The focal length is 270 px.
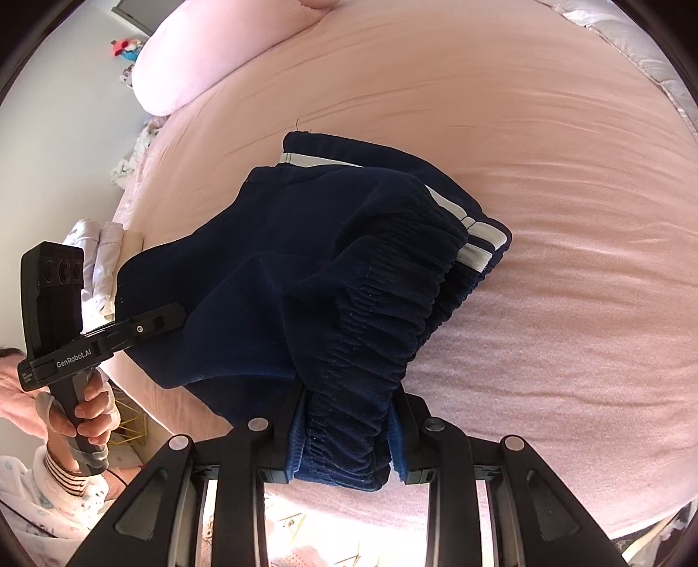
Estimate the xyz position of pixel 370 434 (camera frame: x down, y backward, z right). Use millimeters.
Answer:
(48, -88, 8)

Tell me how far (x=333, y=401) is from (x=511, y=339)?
8.8 cm

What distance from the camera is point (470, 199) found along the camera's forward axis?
13.2 centimetres

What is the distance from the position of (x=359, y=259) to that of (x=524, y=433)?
108mm

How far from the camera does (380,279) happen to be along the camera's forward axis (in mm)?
96

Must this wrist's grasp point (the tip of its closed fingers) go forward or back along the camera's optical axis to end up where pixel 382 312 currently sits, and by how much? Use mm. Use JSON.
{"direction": "back", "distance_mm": 34}

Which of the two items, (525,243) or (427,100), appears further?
(427,100)

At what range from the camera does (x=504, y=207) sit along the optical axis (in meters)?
0.130

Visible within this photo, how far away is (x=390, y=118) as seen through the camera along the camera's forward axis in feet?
0.624

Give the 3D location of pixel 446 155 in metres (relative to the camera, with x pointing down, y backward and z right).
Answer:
(-0.101, -0.157, 0.068)

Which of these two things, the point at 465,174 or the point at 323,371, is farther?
the point at 465,174

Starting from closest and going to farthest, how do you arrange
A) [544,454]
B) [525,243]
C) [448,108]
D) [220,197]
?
1. [544,454]
2. [525,243]
3. [448,108]
4. [220,197]

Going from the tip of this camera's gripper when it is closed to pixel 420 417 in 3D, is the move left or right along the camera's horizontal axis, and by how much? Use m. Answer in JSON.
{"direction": "right", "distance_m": 0.023}

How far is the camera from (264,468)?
6.1 centimetres

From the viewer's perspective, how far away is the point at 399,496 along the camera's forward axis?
0.112 m

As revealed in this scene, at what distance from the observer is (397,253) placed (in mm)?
97

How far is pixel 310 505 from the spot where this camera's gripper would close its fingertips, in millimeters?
93

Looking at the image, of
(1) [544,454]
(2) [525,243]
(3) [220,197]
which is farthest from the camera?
(3) [220,197]

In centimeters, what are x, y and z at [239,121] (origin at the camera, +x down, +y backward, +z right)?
(-29.1, -33.5, -17.3)

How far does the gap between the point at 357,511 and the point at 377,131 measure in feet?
0.892

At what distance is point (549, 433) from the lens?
0.086 meters

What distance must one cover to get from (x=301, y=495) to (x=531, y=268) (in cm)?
18.7

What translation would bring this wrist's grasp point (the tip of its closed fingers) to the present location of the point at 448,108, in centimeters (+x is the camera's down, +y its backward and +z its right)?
(-19.5, -3.8, 8.1)

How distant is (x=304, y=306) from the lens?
11.1 cm

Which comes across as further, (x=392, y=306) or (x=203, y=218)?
(x=203, y=218)

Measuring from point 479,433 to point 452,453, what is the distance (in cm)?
6.0

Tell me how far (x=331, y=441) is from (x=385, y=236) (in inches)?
3.11
